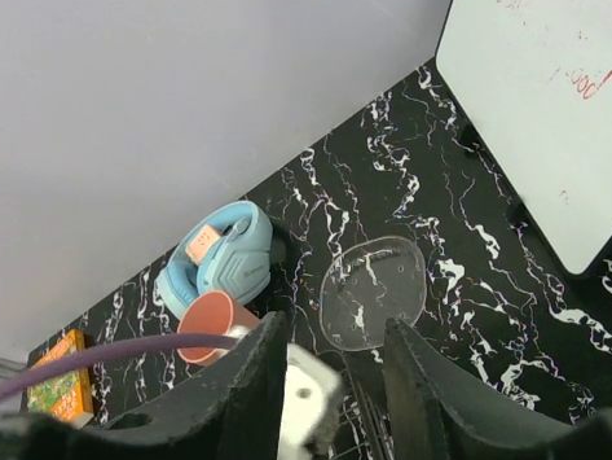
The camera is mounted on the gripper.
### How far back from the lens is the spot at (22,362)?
1077 mm.

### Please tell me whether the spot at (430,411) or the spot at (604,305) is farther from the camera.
The spot at (604,305).

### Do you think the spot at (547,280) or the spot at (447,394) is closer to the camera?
The spot at (447,394).

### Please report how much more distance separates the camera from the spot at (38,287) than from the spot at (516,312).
439 mm.

